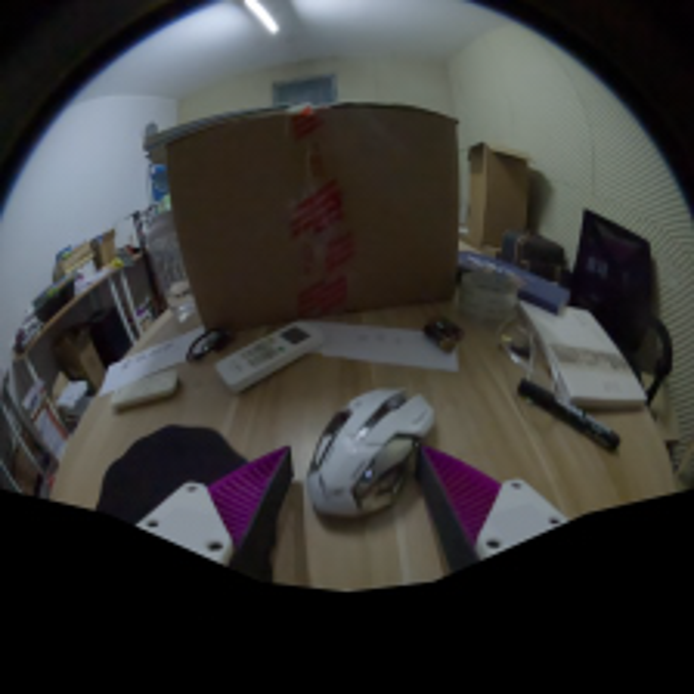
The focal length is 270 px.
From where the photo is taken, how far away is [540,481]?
0.156m

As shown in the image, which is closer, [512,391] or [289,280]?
[512,391]

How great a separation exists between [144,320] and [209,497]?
2.715 metres

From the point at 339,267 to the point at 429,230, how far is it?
14.2 cm

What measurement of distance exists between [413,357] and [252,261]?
0.244 meters

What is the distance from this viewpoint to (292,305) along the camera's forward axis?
0.388 metres

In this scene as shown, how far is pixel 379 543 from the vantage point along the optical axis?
0.144 meters

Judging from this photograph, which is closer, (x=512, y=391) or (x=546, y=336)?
(x=512, y=391)

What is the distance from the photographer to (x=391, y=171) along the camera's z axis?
299 millimetres

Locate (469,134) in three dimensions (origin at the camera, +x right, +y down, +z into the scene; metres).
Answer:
(1.474, -2.558, 2.229)

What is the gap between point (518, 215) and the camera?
1.539 m

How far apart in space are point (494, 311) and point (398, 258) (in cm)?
16.1

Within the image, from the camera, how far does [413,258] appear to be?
0.377 m

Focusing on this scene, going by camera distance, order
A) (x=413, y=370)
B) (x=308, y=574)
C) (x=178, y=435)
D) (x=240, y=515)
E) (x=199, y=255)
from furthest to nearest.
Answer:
(x=199, y=255)
(x=413, y=370)
(x=178, y=435)
(x=308, y=574)
(x=240, y=515)

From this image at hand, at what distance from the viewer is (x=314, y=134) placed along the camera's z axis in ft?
0.842

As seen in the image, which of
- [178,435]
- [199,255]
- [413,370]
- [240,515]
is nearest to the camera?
[240,515]

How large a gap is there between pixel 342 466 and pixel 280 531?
78 mm

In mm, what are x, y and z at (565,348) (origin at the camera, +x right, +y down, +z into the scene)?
(288, 3, 270)

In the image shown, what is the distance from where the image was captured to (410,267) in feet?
1.261

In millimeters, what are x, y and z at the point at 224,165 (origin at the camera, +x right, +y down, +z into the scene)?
(-155, -228, 258)

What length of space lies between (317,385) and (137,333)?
240.8 cm

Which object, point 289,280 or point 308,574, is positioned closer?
point 308,574

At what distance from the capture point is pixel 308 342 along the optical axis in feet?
1.070
